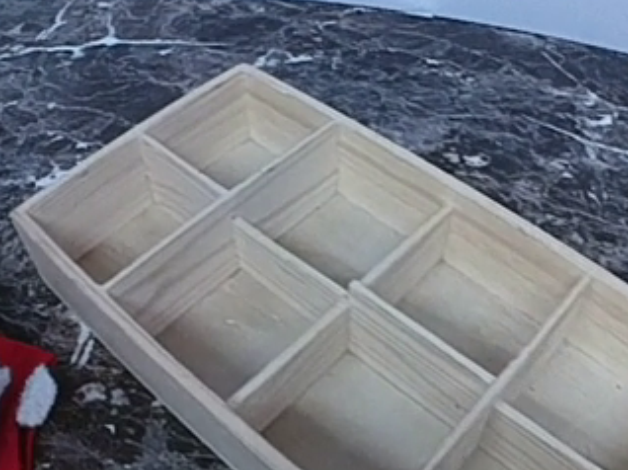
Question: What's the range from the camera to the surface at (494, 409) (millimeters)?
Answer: 249 mm

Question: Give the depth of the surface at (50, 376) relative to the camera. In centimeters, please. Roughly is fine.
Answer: 31 cm

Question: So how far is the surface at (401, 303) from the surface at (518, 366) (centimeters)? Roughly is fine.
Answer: 9 cm

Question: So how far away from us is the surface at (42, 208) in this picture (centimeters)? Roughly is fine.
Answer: 32 cm

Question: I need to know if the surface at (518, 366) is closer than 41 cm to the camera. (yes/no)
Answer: yes

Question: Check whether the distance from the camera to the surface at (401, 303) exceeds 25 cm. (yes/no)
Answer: yes

